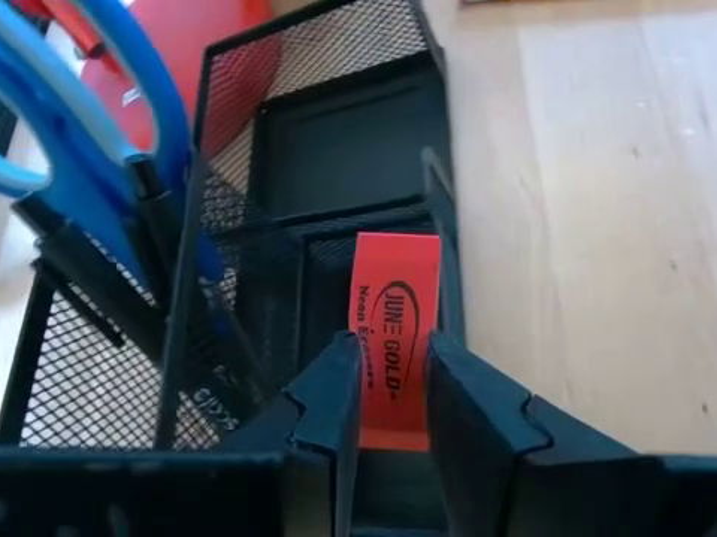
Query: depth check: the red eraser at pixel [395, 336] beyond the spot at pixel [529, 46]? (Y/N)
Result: N
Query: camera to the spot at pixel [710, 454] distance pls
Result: 143 mm
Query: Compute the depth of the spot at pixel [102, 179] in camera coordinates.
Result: 128 mm
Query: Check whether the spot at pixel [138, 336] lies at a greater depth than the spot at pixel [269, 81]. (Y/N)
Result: N
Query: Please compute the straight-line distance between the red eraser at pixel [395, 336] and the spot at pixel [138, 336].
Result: 67 mm
